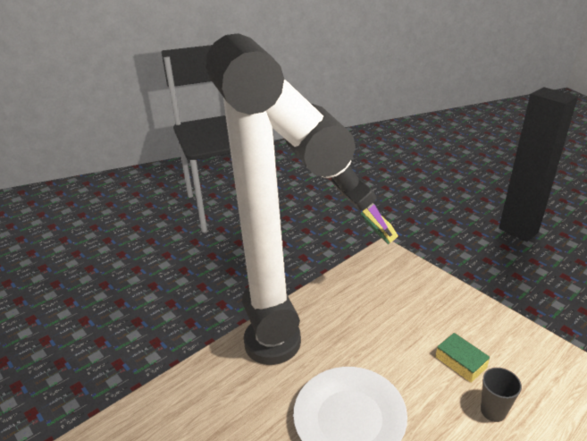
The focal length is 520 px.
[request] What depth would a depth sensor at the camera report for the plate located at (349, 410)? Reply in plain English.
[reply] Its depth is about 1.13 m.
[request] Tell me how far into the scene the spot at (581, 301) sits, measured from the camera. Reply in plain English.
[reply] I'd estimate 2.26 m.
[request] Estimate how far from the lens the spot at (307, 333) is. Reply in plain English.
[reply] Looks like 1.33 m.
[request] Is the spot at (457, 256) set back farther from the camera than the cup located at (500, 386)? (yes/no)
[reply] Yes.
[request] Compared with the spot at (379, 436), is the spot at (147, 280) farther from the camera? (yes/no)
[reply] Yes.
